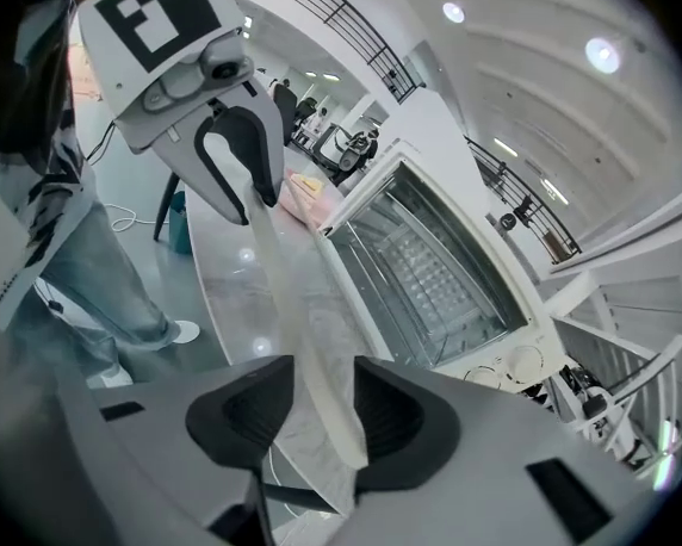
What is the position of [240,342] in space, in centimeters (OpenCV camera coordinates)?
(-10.9, 7.7, 17.3)

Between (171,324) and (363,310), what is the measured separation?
0.742 m

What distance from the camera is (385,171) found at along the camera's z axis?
290 millimetres

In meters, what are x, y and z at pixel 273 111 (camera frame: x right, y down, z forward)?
(-0.054, -0.135, 0.112)

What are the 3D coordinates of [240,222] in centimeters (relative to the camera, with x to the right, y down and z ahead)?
(-8.9, -4.5, 14.2)

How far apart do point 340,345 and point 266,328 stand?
0.125 metres

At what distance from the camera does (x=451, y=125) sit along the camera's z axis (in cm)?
287.3

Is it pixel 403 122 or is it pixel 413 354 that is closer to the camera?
pixel 413 354

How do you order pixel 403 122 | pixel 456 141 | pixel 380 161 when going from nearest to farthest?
1. pixel 380 161
2. pixel 456 141
3. pixel 403 122

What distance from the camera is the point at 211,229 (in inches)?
8.74

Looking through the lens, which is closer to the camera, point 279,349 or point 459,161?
point 279,349

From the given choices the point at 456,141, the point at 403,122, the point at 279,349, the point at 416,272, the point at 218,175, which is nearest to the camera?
the point at 218,175

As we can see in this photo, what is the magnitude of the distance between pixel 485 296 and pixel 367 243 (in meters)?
0.324

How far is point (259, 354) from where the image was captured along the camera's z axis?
0.180m

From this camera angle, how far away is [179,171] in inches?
3.38

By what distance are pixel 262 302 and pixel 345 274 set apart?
0.565 feet

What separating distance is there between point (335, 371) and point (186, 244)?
3.292 feet

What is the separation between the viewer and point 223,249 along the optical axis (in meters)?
0.220

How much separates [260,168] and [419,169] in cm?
25.2

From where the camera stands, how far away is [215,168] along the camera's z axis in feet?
0.344

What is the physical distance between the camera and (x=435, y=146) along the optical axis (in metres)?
3.101

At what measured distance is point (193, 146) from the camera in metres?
0.085

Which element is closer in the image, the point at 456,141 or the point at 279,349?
the point at 279,349
